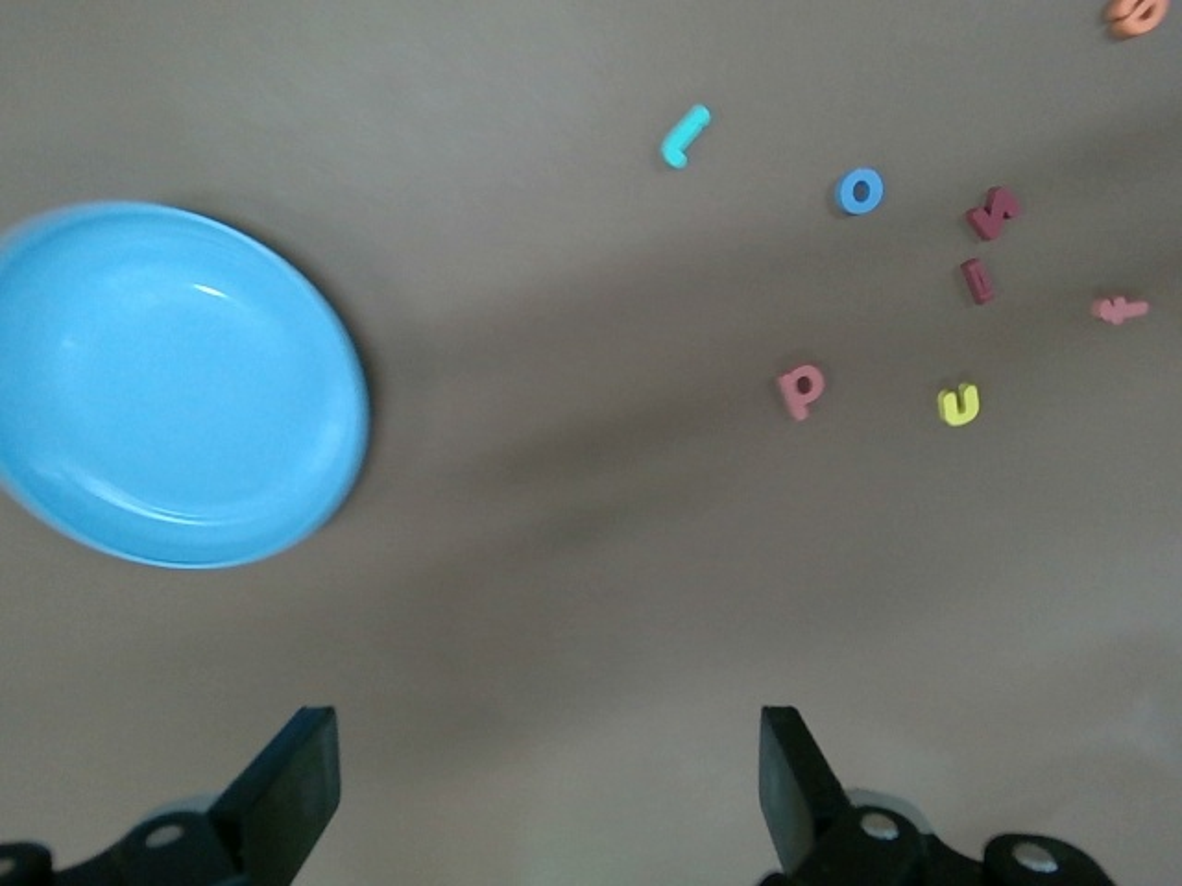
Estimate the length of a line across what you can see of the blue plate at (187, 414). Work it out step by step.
Actual size ≈ 19.8 cm
Edge pixels: (183, 211), (183, 567)
Apparent size = 567 − 211 = 356 px
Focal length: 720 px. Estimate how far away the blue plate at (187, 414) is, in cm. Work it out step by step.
Depth = focal length × actual size / apparent size = 720 × 19.8 / 356 = 40.0 cm
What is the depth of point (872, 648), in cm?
51.9
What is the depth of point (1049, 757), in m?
0.579
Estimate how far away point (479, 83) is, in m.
0.368
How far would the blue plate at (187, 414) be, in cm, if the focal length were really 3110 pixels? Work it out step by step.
Depth = focal length × actual size / apparent size = 3110 × 19.8 / 356 = 173.0 cm
